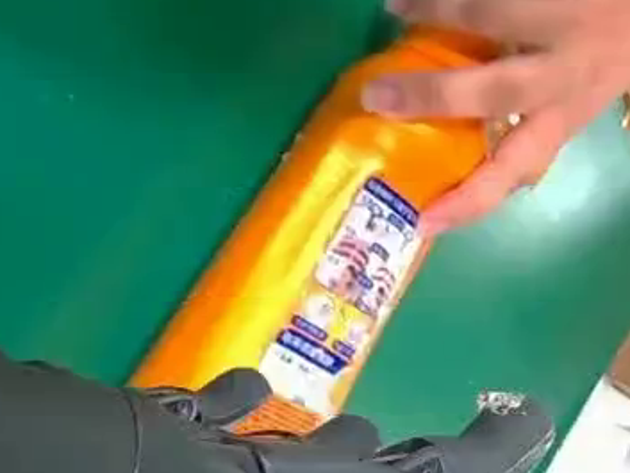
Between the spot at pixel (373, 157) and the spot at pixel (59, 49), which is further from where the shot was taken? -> The spot at pixel (373, 157).
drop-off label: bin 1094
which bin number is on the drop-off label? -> The drop-off label says bin 1094.
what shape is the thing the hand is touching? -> It's a long, roughly cylindrical shape with rounded shoulders near the hand.
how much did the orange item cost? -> Can't tell from a photo.
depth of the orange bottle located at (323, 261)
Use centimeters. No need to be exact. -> Approximately 32 cm.
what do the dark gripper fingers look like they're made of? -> Looks like dark rubber or plastic.
